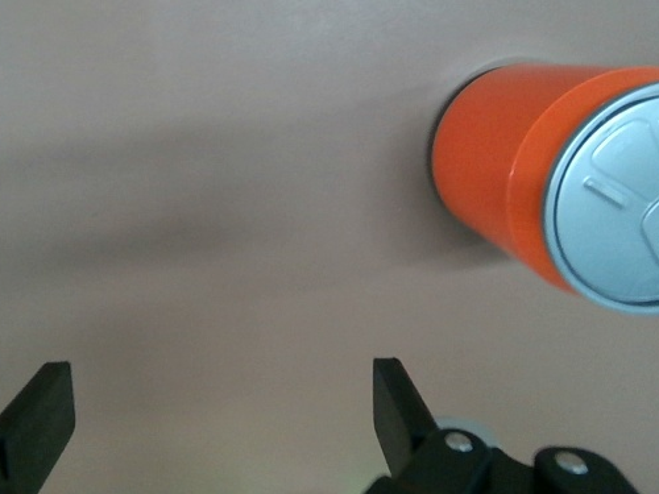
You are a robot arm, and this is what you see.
- Could you tell me the side and height adjustment to line the gripper up with the large orange can located at (554,156) (m)? Format: JSON Use signs: + is right and down.
- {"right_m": 0.212, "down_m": -0.056}
- By how much should the gripper move forward to bring its tips level with the large orange can located at (554,156) (m)? Format: JSON
- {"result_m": 0.183}
